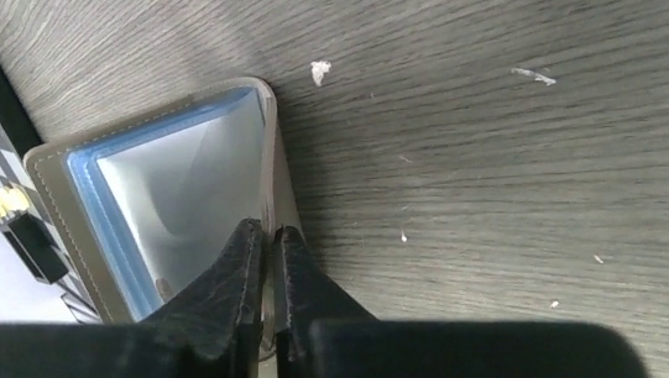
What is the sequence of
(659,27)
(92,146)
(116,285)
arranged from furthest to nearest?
(116,285) → (92,146) → (659,27)

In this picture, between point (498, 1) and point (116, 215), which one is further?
point (116, 215)

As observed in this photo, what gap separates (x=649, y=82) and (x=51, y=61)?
0.980ft

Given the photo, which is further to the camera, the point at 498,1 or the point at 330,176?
the point at 330,176

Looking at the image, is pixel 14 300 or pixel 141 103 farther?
pixel 14 300

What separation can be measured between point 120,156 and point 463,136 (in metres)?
0.106

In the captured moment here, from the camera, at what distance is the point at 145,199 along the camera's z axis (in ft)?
0.572

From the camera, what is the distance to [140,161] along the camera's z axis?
171 mm

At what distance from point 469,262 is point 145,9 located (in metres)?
0.155

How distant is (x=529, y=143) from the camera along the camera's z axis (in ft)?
0.446

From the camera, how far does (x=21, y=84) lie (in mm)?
349

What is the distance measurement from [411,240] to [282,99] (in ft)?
0.214

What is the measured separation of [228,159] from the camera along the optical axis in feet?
0.593

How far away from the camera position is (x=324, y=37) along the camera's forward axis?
0.157 metres

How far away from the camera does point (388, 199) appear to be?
0.180 meters

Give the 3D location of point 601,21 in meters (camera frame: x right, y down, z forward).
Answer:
(0.053, -0.034, 0.111)

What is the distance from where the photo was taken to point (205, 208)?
7.13 inches

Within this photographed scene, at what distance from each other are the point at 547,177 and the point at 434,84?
0.120ft

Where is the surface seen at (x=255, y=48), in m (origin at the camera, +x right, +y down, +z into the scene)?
(-0.027, -0.048, 0.179)

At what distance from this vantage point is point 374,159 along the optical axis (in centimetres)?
17.4

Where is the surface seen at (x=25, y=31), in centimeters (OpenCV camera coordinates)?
(-18.2, -9.3, 29.5)

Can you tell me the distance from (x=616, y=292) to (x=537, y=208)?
29 mm

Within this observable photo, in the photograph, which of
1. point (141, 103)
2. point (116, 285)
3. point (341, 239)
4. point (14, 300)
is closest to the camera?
point (116, 285)
